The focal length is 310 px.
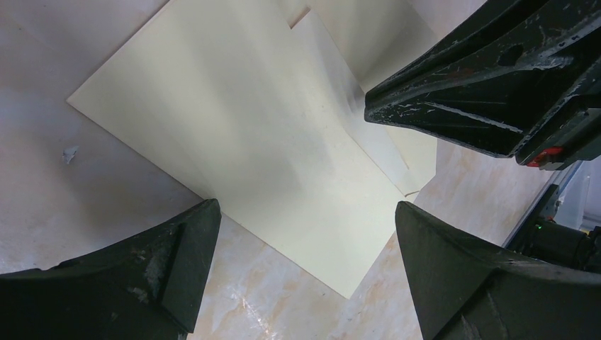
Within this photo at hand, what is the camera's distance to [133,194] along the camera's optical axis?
0.130 meters

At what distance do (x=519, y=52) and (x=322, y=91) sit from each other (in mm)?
94

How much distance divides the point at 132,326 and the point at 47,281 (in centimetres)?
3.2

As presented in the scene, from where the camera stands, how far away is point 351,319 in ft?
0.834

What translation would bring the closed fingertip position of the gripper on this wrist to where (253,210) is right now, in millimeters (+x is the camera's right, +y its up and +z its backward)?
(-29, -3, -19)

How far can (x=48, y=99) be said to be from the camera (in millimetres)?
106

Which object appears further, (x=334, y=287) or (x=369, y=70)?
(x=334, y=287)

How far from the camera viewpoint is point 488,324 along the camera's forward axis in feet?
0.237

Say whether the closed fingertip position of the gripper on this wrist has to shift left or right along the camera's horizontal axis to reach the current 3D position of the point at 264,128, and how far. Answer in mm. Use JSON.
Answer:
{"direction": "left", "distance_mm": 22}

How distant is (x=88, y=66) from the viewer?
0.361ft

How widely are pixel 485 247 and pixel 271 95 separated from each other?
0.115 metres

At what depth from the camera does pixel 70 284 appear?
0.057 metres

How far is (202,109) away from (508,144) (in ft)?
0.500

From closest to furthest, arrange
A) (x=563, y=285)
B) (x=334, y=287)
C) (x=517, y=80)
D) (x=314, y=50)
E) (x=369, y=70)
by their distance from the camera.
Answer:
1. (x=563, y=285)
2. (x=517, y=80)
3. (x=314, y=50)
4. (x=369, y=70)
5. (x=334, y=287)

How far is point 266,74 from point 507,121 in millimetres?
119

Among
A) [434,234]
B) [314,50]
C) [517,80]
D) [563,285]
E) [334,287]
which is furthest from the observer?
[334,287]

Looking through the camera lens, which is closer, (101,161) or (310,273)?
(101,161)

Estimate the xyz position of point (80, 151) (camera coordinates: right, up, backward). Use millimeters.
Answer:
(-85, 7, -115)

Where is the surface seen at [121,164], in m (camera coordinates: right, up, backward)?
(-0.075, 0.002, -0.124)

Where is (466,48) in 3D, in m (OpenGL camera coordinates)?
(0.072, 0.054, -0.136)

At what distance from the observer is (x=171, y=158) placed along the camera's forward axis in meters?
0.135

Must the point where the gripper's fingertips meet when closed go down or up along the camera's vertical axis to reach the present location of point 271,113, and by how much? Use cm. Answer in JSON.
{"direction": "up", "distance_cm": 4.9}

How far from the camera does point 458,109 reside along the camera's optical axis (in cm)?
15.1

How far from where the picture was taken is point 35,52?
0.331 ft

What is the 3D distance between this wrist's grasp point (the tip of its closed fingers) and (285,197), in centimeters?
3.3

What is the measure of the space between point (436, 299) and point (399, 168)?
149mm

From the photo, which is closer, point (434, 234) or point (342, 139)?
point (434, 234)
